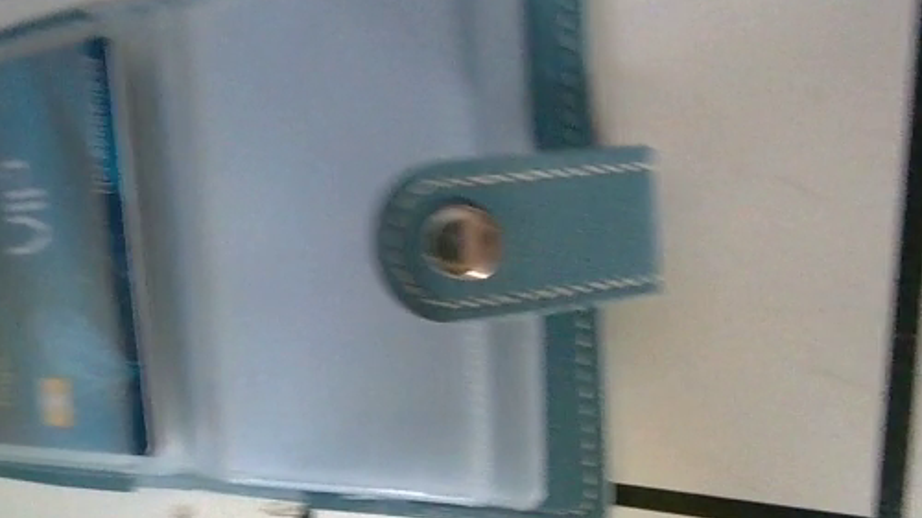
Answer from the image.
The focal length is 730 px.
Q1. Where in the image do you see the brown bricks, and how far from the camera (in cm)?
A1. I can't see the brown bricks here.

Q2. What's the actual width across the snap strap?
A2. The snap strap: about 2.2 cm.

